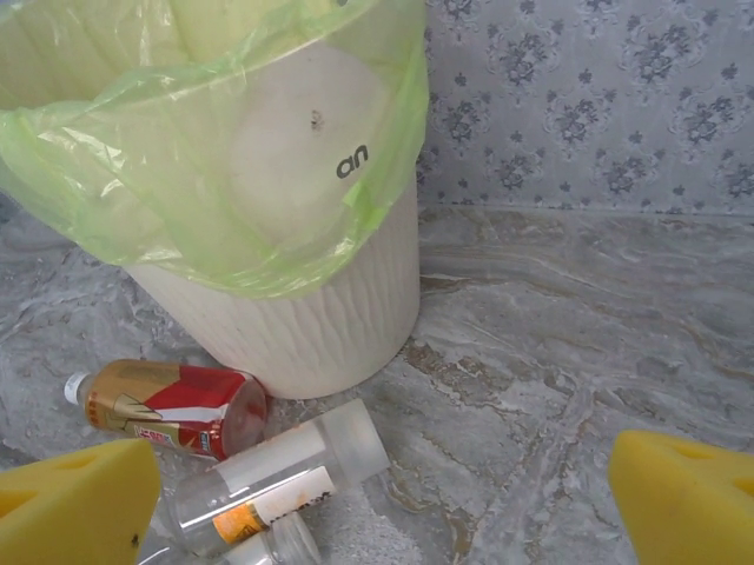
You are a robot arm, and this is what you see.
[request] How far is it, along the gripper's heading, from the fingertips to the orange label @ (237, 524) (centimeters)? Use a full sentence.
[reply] The fingertips would draw level with the orange label @ (237, 524) after a forward move of 14.5 cm.
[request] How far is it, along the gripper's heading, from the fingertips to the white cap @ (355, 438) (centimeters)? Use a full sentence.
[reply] The fingertips would draw level with the white cap @ (355, 438) after a forward move of 18.8 cm.
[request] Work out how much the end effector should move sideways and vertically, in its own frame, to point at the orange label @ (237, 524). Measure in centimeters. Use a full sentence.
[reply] Aligning the claw with the orange label @ (237, 524) in the gripper frame takes 9.8 cm left and 21.3 cm down.
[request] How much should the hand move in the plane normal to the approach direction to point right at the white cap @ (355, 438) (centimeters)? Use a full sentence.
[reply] Aligning the claw with the white cap @ (355, 438) in the gripper's frame takes 1.8 cm left and 17.6 cm down.
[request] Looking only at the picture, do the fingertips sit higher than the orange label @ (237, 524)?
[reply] Yes.
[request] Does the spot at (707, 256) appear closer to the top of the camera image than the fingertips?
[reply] Yes.
